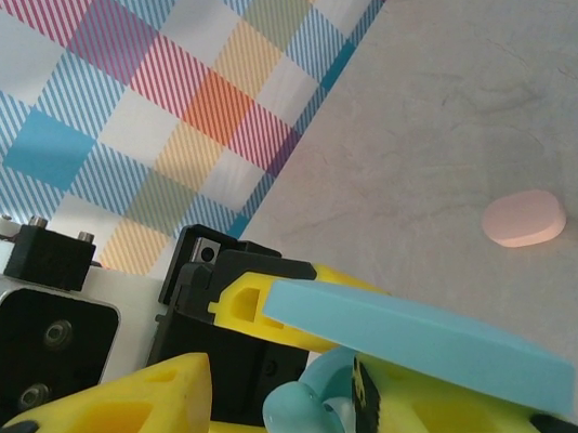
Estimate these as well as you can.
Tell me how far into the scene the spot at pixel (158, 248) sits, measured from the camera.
0.693 m
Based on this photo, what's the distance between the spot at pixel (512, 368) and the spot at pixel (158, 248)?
0.677 m
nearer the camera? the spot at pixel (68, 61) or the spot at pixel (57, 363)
the spot at pixel (57, 363)
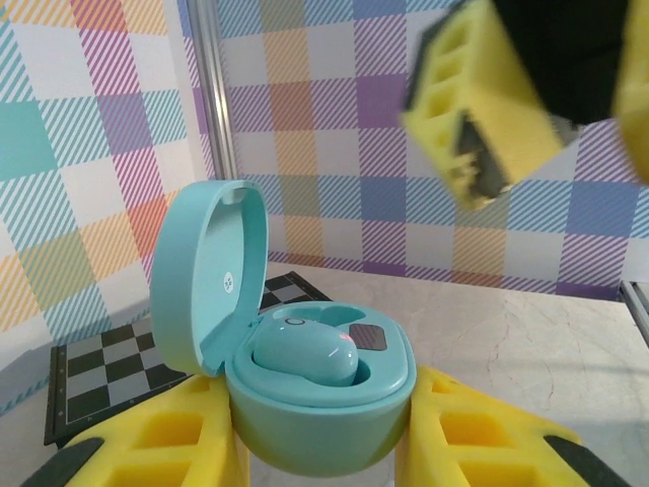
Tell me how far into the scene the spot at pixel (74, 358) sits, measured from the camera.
0.491 m
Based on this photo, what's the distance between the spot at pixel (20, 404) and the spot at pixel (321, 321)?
0.559 m
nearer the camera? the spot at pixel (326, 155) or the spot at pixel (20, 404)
the spot at pixel (20, 404)
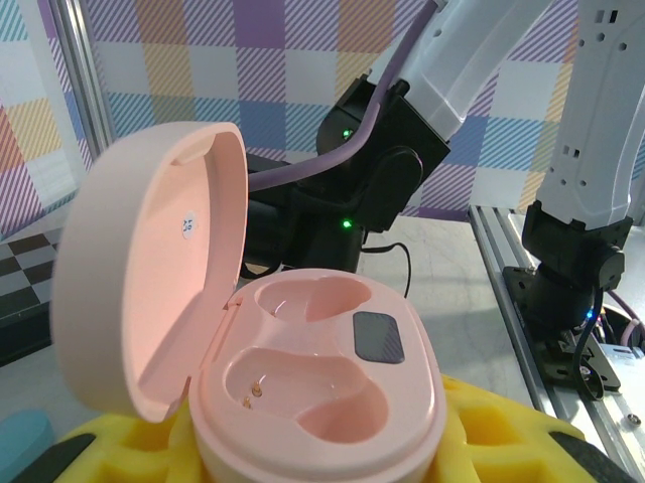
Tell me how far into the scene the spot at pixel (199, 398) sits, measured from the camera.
0.073 m
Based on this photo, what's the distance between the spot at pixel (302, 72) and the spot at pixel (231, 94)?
0.140 m
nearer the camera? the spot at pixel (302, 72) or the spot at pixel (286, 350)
the spot at pixel (286, 350)
